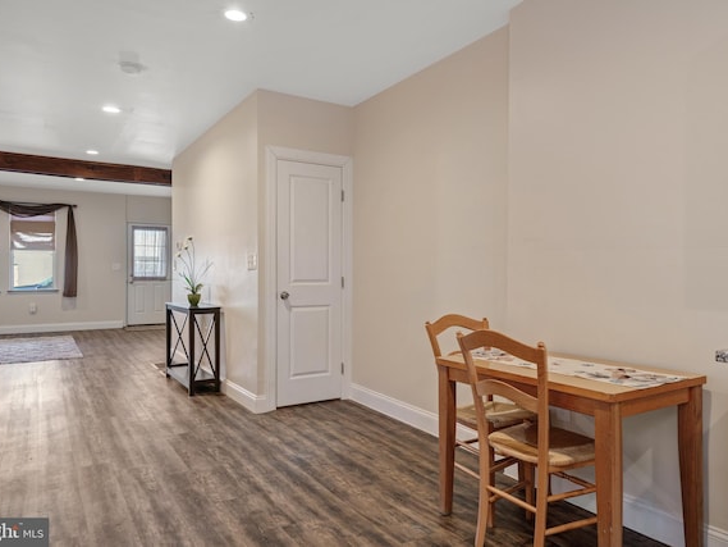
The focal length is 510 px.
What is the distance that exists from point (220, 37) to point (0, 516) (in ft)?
9.12

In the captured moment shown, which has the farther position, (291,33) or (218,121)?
(218,121)

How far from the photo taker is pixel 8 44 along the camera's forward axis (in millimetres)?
3247

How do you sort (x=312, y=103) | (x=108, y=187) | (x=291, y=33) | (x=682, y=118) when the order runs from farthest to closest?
(x=108, y=187), (x=312, y=103), (x=291, y=33), (x=682, y=118)

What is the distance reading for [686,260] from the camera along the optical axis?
1.99 m

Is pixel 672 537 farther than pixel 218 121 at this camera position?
No

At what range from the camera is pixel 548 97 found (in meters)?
2.54

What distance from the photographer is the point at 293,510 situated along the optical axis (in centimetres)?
241

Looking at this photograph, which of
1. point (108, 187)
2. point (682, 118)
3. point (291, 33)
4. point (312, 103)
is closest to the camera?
point (682, 118)

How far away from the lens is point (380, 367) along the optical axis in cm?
401

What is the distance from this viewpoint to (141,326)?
9.63 meters

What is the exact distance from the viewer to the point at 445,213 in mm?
3342

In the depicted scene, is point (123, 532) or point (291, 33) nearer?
point (123, 532)

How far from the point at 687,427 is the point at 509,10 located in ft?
7.22

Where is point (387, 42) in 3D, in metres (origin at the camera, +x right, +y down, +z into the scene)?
(0.14, -1.44, 3.17)

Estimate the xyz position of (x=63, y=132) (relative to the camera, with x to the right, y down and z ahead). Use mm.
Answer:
(-3185, -1492, 5427)

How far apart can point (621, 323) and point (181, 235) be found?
528cm

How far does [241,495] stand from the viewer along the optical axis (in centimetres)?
258

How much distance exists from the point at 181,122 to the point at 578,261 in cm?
403

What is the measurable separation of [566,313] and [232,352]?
3.06 meters

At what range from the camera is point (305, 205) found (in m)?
4.20

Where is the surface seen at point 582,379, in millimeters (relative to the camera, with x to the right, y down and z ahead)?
(813, 394, 1880)

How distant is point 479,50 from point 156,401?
3.73 meters
